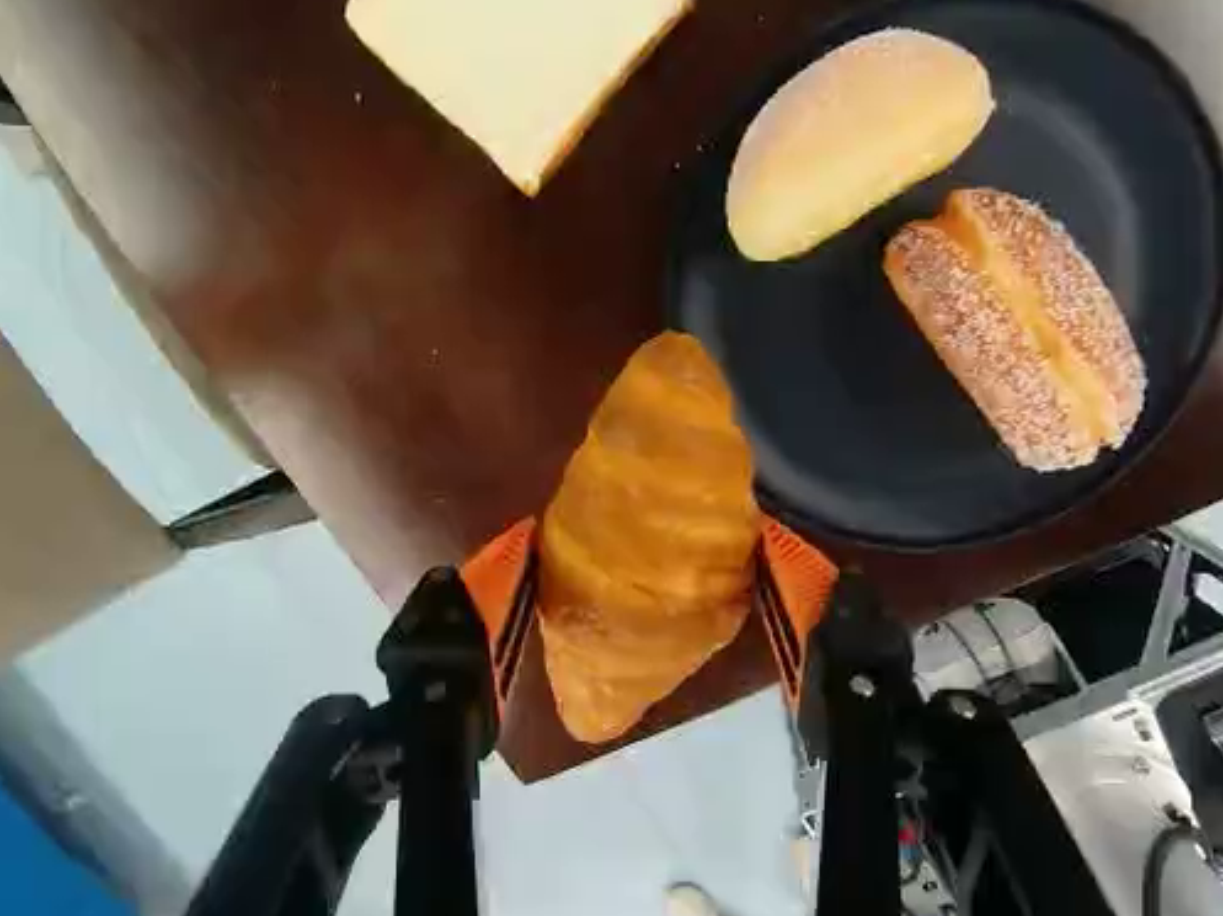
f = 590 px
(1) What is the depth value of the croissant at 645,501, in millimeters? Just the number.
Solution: 158
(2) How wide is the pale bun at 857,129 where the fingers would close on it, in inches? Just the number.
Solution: 2.3
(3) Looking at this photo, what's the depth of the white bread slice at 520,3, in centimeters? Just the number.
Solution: 25.2
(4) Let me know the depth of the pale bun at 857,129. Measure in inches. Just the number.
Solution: 8.7
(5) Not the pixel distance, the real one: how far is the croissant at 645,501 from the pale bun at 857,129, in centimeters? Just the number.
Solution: 16.8
